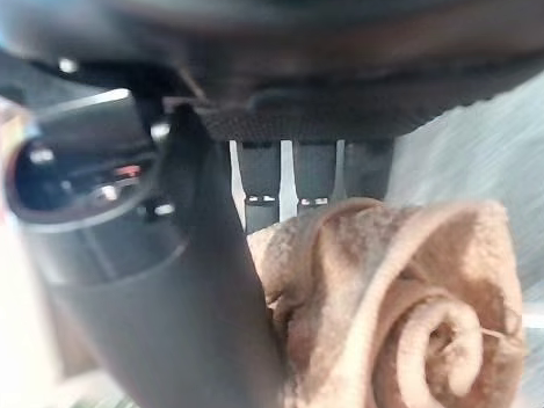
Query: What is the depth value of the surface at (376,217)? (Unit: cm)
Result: 8.2
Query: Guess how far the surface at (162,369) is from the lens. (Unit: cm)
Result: 7.0
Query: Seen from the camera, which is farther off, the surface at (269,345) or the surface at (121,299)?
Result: surface at (269,345)
